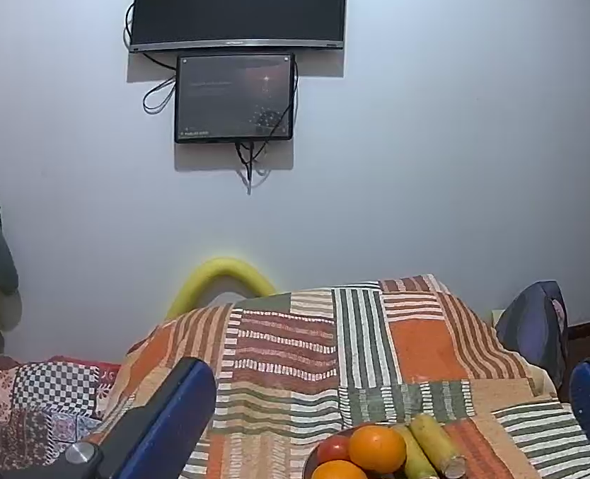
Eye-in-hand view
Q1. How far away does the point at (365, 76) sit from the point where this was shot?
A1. 145.2 centimeters from the camera.

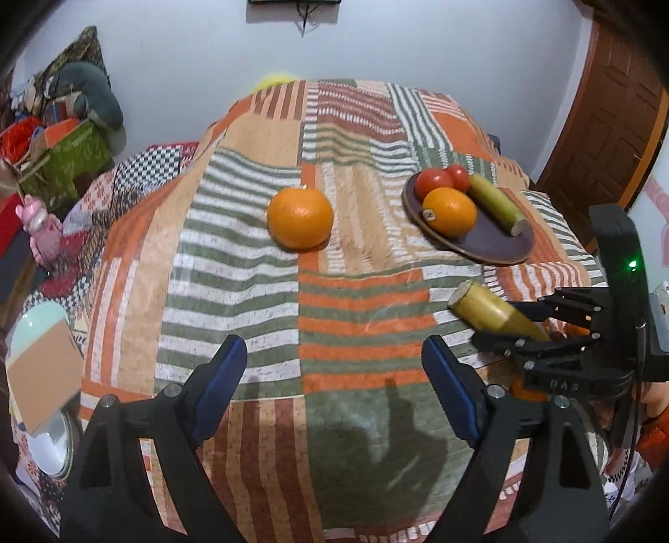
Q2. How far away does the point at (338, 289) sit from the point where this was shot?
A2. 22.4 centimeters from the camera.

